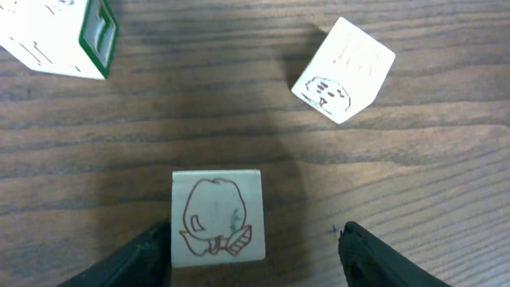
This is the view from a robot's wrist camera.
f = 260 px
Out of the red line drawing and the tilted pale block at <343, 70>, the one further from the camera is the tilted pale block.
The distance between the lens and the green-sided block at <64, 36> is 4 inches.
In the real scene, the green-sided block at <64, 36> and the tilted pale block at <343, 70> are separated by 4 inches, point to point.
